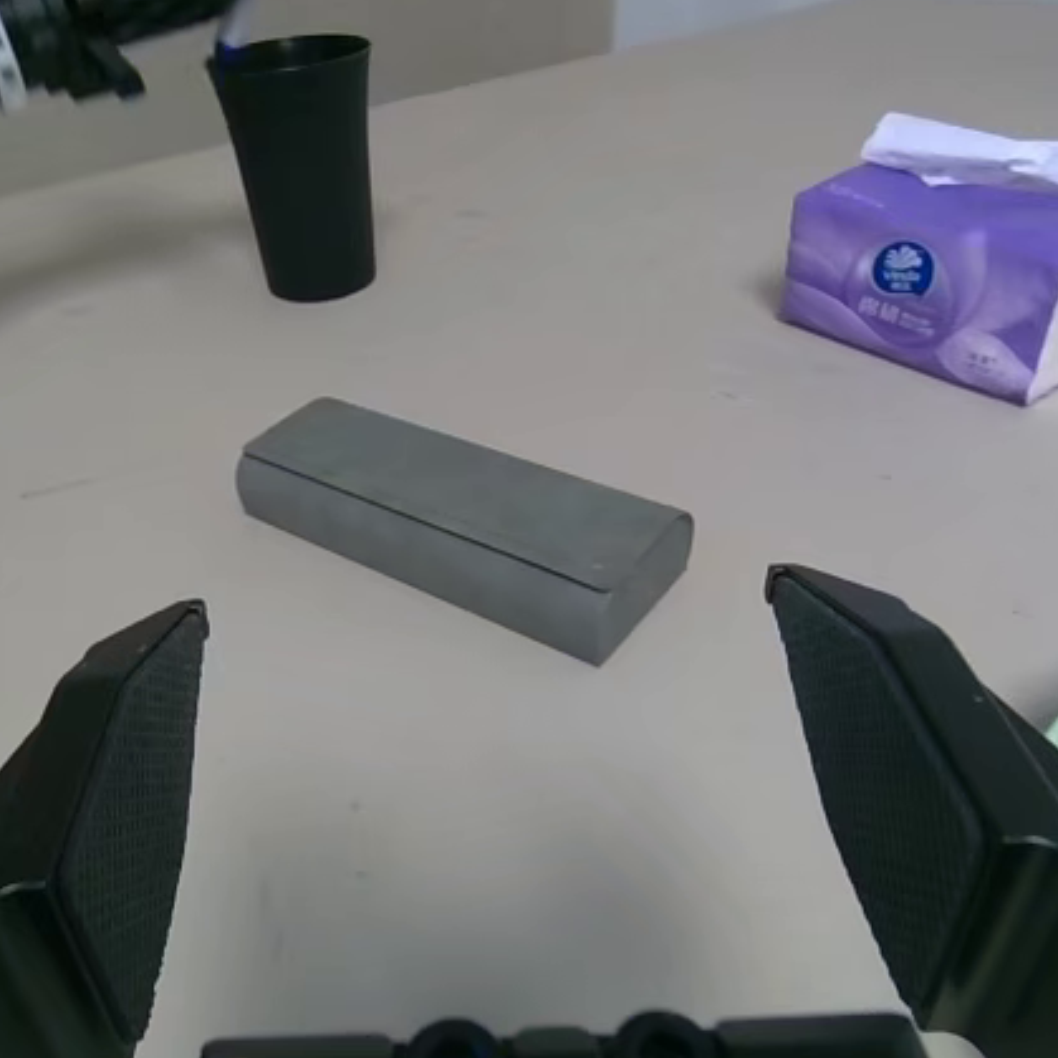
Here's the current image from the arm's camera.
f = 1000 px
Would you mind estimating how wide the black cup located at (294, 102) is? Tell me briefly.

Something like 6.5 centimetres.

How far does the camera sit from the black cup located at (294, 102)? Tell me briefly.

47.4 centimetres, roughly.

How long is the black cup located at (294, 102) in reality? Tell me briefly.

That's around 13.2 centimetres.

